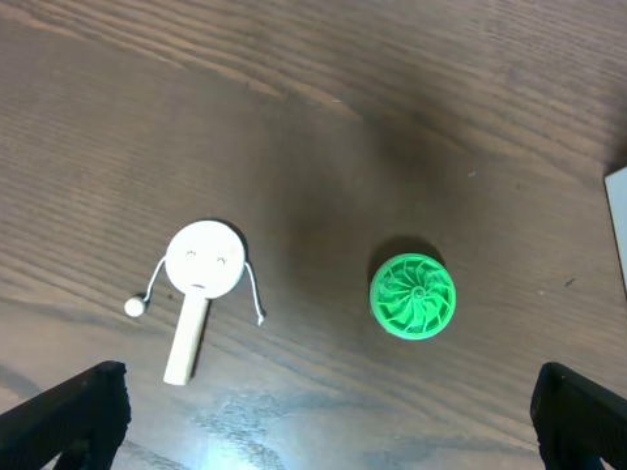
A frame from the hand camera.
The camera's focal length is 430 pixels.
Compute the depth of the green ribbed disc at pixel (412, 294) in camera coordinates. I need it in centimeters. Maybe 25.0 cm.
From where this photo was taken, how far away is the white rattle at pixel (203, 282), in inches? 10.6 in from the camera.
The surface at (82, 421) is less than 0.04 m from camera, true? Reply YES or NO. NO
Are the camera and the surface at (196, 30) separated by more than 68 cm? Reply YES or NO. NO
